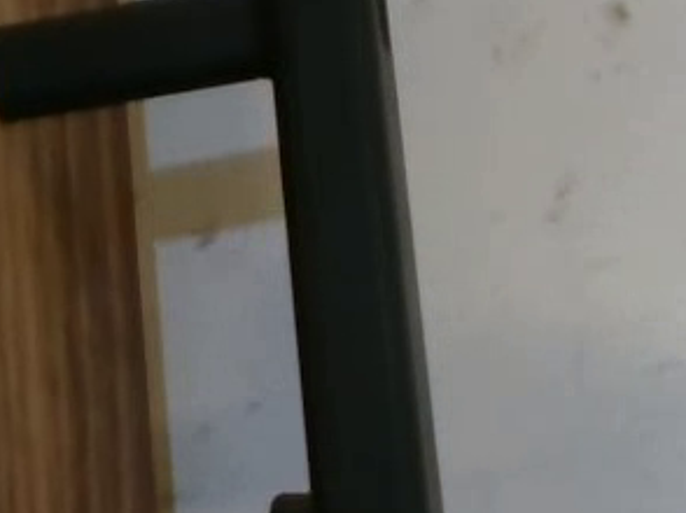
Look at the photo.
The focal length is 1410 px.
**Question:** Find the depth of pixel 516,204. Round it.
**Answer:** approximately 25 centimeters

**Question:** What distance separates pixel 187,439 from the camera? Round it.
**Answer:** approximately 25 centimeters

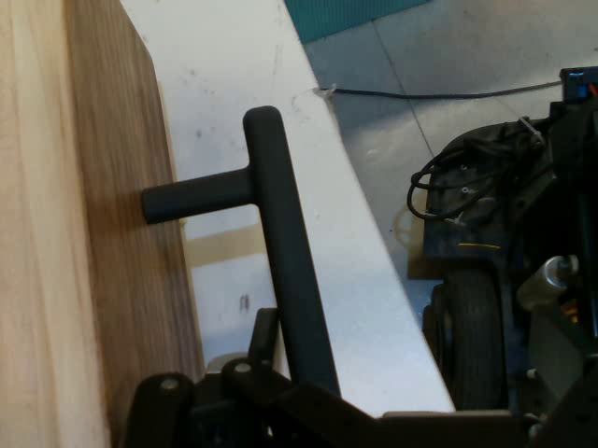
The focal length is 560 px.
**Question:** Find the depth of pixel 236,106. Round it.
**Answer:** approximately 31 centimeters

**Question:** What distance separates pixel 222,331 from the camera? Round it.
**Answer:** approximately 27 centimeters

